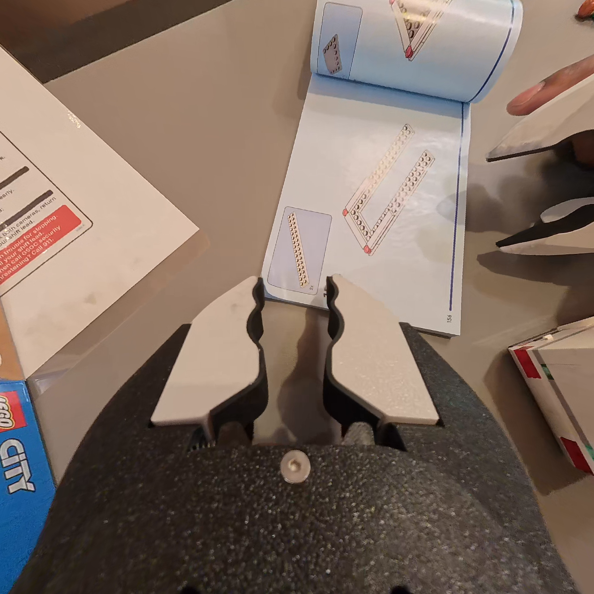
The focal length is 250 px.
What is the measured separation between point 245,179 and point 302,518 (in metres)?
0.186

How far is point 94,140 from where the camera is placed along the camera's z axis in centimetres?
18.2

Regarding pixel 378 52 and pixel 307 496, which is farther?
pixel 378 52

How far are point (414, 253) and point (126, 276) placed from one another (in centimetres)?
18.7

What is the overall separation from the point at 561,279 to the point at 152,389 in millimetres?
242

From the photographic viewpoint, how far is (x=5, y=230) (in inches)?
6.43

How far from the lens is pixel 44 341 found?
14.7cm

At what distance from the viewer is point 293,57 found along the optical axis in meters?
0.207

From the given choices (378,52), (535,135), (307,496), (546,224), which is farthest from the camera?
(378,52)

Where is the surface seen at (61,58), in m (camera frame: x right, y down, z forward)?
(-0.187, -0.190, 0.198)

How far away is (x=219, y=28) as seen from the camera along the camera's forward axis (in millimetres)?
212

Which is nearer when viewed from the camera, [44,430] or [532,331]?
[44,430]

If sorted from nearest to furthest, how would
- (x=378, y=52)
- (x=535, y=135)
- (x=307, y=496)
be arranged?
1. (x=307, y=496)
2. (x=535, y=135)
3. (x=378, y=52)

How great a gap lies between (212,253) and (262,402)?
11.7cm

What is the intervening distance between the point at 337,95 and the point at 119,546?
0.843 feet

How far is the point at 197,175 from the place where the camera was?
178 mm

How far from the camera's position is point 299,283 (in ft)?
0.520

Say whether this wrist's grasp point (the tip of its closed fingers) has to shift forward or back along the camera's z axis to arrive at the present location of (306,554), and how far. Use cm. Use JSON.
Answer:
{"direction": "back", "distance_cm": 10.5}

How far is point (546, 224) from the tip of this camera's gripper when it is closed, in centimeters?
15.0

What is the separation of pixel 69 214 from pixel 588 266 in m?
0.353

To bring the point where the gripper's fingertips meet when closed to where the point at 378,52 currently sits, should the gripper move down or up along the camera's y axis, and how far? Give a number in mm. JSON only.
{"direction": "up", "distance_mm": 153}

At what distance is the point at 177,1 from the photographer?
0.714 ft

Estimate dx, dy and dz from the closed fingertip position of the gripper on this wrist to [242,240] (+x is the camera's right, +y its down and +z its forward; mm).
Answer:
(-36, -28, 23)

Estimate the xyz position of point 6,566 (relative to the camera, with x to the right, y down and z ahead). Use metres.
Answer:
(-0.114, 0.106, 0.098)

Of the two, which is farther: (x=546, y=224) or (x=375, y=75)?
(x=375, y=75)

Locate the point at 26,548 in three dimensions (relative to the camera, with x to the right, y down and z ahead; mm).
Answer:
(-115, 107, 106)

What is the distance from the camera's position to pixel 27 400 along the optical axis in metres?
0.136
